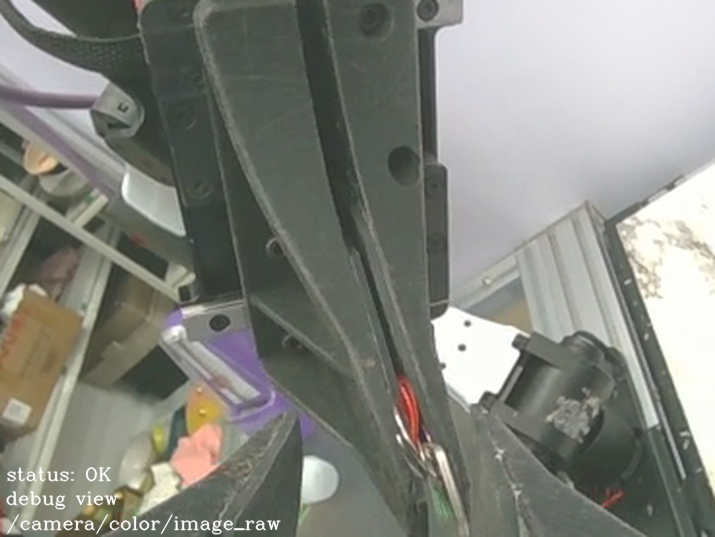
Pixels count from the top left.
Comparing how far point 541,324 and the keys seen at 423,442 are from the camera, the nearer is the keys seen at 423,442.
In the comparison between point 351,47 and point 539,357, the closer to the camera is point 351,47.
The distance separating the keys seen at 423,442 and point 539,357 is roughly 36.1 cm.
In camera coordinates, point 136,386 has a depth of 295.5 cm.
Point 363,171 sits 17.5 cm from the camera.
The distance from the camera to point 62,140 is 65.0 cm.
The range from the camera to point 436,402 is 16.5 cm.
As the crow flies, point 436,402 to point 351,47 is 8.1 cm.
